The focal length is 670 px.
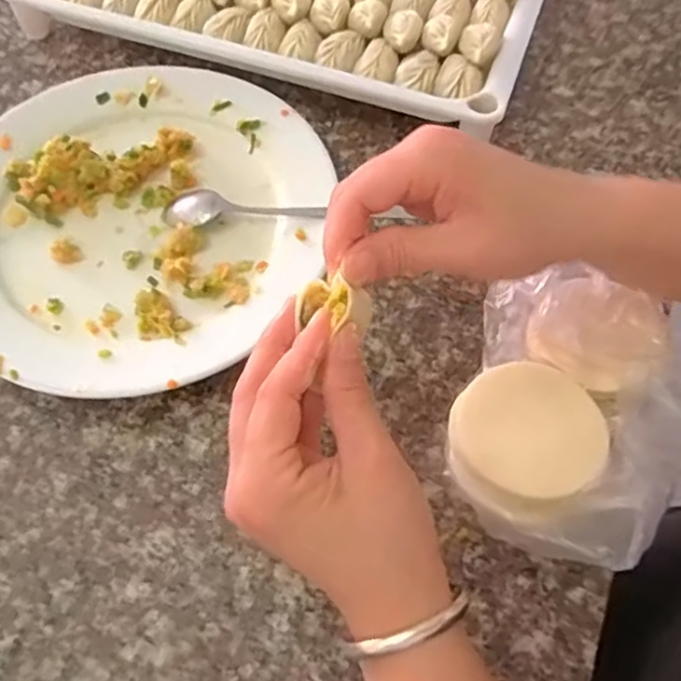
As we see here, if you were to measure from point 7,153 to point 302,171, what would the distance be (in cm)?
19.5

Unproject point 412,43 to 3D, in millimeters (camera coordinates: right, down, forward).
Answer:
(50, -206, 456)

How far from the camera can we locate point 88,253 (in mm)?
404

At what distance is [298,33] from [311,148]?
0.303 ft

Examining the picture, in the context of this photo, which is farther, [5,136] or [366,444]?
[5,136]

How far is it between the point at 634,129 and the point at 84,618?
46.2 centimetres

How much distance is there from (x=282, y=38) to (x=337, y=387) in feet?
1.02

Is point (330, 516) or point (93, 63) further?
point (93, 63)

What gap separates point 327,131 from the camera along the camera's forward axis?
0.47 metres

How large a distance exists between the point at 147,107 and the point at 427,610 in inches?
14.52

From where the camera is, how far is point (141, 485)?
0.35m

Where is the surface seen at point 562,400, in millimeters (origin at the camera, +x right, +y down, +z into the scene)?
(102, 27, 314)

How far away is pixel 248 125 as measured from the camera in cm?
44.7

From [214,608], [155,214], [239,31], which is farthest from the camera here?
[239,31]

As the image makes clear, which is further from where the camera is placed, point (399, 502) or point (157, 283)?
point (157, 283)

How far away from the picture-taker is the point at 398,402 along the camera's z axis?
378 millimetres

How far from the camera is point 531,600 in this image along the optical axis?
1.089ft

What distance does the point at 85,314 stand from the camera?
38.6 centimetres

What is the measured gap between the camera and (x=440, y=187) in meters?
0.27

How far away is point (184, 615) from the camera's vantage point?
0.33 m

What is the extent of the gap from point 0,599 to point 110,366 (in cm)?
12.3

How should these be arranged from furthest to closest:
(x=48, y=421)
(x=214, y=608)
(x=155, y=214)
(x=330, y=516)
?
(x=155, y=214)
(x=48, y=421)
(x=214, y=608)
(x=330, y=516)

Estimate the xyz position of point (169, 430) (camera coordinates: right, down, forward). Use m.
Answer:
(-0.094, 0.049, 0.368)
